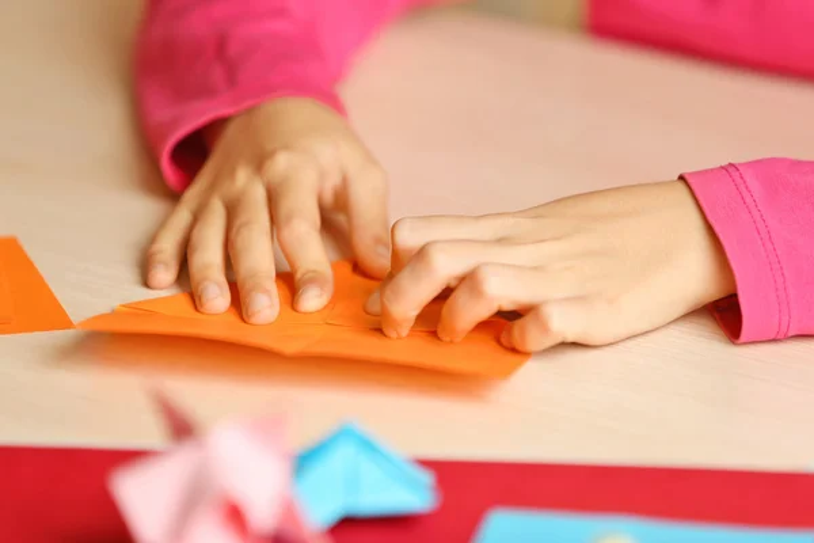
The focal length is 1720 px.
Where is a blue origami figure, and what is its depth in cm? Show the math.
Location: (360, 481)
Edges: (295, 474), (434, 488)
Apparent span = √((434 − 295)² + (488 − 474)²) = 140 px
True span ≈ 4.1 cm
Distance = focal length × true span / apparent span = 1720 × 4.1 / 140 = 50.4 cm
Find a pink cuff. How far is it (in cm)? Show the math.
Location: (202, 114)
Edges: (156, 155), (333, 91)
Apparent span = √((333 − 156)² + (155 − 91)²) = 188 px
True span ≈ 8.2 cm
Distance = focal length × true span / apparent span = 1720 × 8.2 / 188 = 75.0 cm
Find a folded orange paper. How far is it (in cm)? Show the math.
Location: (323, 331)
Edges: (83, 323), (527, 356)
Apparent span = √((527 − 83)² + (356 − 323)²) = 445 px
True span ≈ 15.5 cm
Distance = focal length × true span / apparent span = 1720 × 15.5 / 445 = 59.9 cm
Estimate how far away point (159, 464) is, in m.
0.445
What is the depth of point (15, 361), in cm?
60.0
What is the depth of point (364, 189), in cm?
68.6
